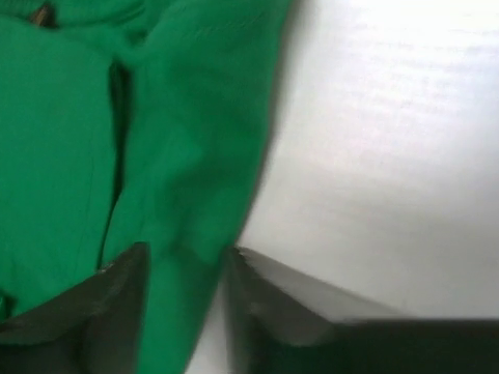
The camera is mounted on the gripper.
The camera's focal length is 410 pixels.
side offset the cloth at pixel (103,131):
0.04 m to the left
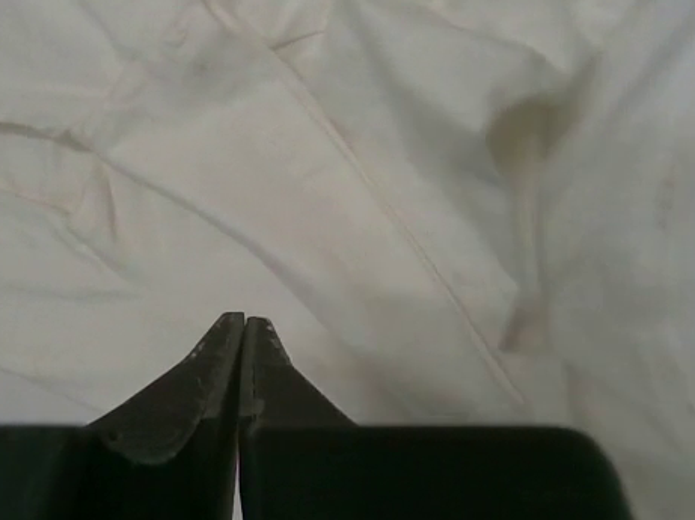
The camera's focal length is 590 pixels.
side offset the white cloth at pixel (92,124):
0.08 m to the left
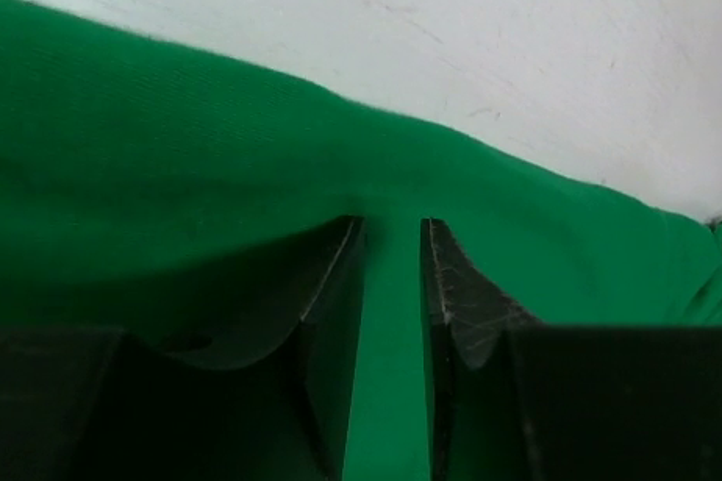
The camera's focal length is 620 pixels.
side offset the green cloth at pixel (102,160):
0.04 m to the left
